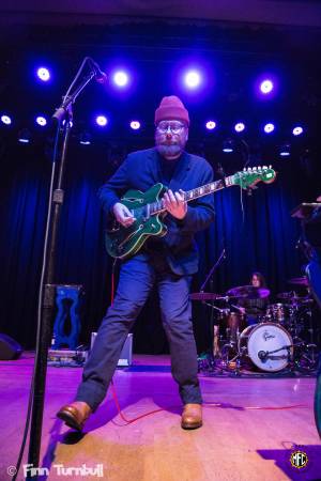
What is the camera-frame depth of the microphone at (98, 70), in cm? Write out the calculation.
Opposite edges: (88, 58), (105, 81)
Physical size across the view ≈ 17.6 cm
Size in the image = sqrt((105 - 88)^2 + (81 - 58)^2) = 29 px
Focal length ≈ 310 px
Distance from the camera = focal length * physical size / size in the image = 310 * 17.6 / 29 = 188.1 cm
